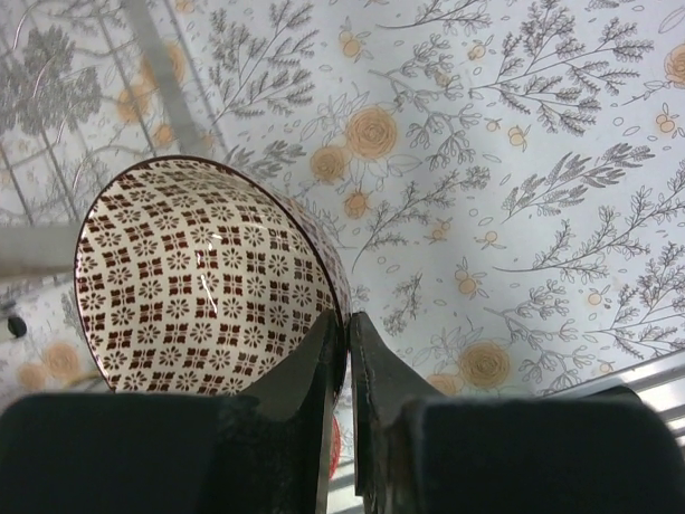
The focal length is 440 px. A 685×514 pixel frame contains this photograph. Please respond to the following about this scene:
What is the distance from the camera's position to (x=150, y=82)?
368 mm

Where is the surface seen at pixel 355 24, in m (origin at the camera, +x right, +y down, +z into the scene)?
(0.010, -0.177, 0.333)

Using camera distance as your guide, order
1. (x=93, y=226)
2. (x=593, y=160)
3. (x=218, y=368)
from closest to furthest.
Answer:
1. (x=93, y=226)
2. (x=218, y=368)
3. (x=593, y=160)

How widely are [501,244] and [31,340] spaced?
43.9 cm

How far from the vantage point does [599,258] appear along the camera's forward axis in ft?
1.05

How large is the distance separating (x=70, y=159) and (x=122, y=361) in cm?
28.8

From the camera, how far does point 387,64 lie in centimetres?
33.3

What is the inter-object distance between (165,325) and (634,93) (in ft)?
1.11

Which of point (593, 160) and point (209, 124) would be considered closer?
point (593, 160)

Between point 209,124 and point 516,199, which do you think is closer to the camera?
point 516,199

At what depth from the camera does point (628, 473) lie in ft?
0.10

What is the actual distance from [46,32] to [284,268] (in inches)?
13.87

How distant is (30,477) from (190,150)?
0.37 m

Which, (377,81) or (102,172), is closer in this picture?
(377,81)

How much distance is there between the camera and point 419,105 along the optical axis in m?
0.33

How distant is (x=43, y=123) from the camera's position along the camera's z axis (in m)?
0.39

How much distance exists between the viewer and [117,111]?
376mm

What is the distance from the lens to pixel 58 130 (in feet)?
1.27

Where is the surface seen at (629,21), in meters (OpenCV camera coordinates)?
(0.199, -0.163, 0.301)

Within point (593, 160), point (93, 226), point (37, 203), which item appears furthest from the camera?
point (37, 203)

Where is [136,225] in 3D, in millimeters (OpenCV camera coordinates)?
(-83, -13, 177)

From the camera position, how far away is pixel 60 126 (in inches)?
15.25

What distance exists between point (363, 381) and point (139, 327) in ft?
0.45
